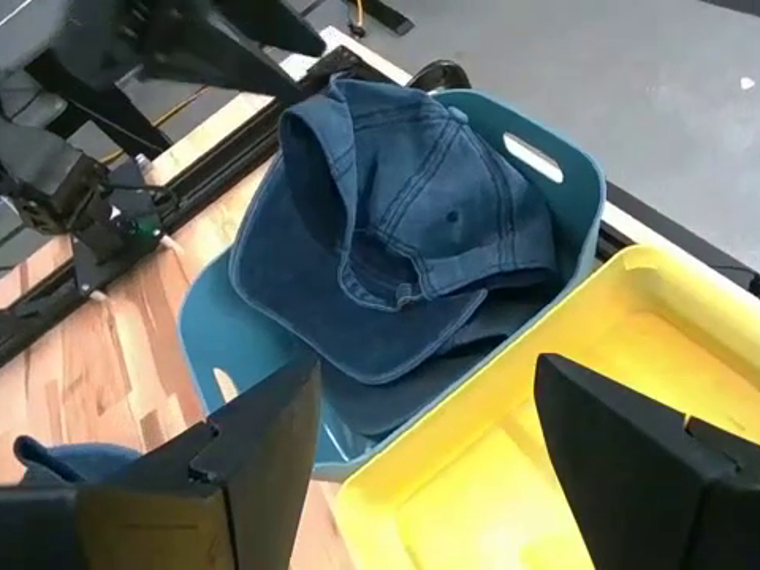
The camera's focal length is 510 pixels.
The fingertips will meet the yellow bin at (450, 504) after a gripper-frame move of 0.032 metres to the right, 0.200 metres down and 0.172 metres forward.
The left-right offset of the teal bin at (236, 342) with respect to the end effector is 0.125 metres to the left.
The denim hat at (398, 214) lies ahead of the gripper tips, along the gripper axis, by 0.259 metres.
The forward offset of the teal bin at (236, 342) from the gripper's fingertips along the gripper's pointing direction is 0.254 metres.
